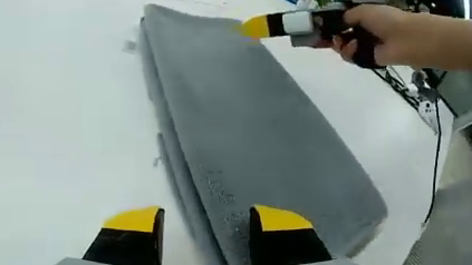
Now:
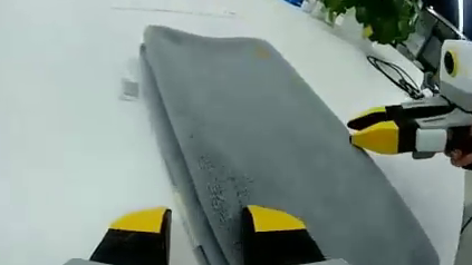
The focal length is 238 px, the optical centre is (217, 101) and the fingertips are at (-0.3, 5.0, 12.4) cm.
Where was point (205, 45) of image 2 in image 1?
[194, 21]
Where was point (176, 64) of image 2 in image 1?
[171, 37]
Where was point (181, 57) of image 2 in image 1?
[173, 27]
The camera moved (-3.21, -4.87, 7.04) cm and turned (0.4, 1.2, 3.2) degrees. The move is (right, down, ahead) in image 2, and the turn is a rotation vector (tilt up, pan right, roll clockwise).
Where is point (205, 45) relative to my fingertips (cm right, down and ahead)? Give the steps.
Same point in image 1: (194, 21)
Lens distortion: too large to triangulate
Depth by eye ~ 26.1 cm
Right of the camera ~ -1.3 cm
Down from the camera ~ -6.4 cm
Offset = (right, down, depth) - fingertips = (-1.3, -6.4, 26.1) - (-0.3, 5.0, 12.4) = (-1.0, -11.4, 13.7) cm
Would the fingertips close on that exact spot? no
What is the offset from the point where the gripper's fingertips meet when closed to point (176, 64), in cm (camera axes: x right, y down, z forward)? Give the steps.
Same point in image 1: (171, 37)
Lens distortion: too large to triangulate
Depth by eye ~ 21.9 cm
Right of the camera ~ -3.8 cm
Down from the camera ~ -3.6 cm
Offset = (right, down, depth) - fingertips = (-3.8, -3.6, 21.9) - (-0.3, 5.0, 12.4) = (-3.5, -8.6, 9.5) cm
Would the fingertips close on that exact spot? no
